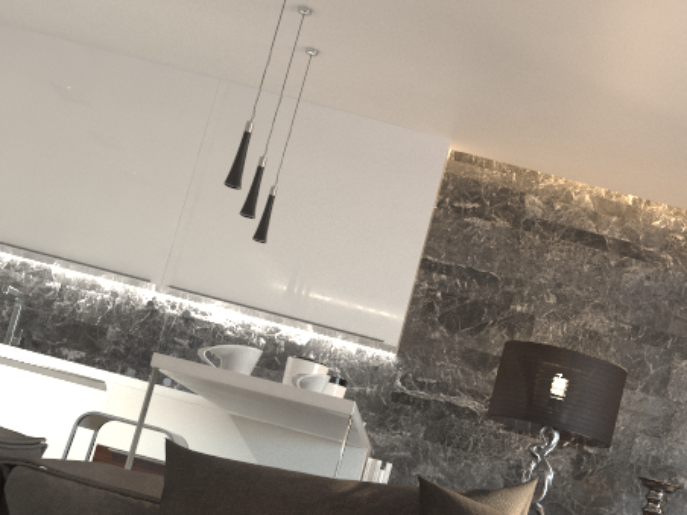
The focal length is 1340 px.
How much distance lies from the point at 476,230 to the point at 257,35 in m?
1.61

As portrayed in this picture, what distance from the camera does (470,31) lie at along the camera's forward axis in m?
4.98

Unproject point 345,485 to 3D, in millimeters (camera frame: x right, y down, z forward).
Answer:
(3, 281, 1637)

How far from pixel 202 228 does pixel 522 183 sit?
1.61 m

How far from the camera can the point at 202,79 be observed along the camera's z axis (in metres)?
6.51

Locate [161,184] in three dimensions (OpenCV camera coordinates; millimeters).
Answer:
(-851, -340, 6415)

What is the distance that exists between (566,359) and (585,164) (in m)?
0.94

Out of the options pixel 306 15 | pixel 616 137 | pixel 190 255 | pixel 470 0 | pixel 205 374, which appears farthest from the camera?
pixel 190 255

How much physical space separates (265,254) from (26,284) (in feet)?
4.08

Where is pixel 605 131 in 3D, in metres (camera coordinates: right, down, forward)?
(1.12, -0.54, 5.66)

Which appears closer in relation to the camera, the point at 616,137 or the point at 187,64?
the point at 616,137

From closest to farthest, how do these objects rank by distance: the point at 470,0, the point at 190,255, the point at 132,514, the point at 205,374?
the point at 132,514, the point at 205,374, the point at 470,0, the point at 190,255

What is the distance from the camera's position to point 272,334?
21.6 feet

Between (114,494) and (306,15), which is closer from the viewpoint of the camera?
(114,494)

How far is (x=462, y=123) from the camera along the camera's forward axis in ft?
20.1

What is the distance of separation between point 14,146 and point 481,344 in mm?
2421

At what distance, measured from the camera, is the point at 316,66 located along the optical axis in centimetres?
589

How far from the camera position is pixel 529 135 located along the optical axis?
6.02 metres

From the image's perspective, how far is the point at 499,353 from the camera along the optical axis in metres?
6.55

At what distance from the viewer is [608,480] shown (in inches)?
252

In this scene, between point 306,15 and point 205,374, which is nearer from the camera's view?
point 205,374

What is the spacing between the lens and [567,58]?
16.3 feet

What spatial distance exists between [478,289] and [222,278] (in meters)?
1.27
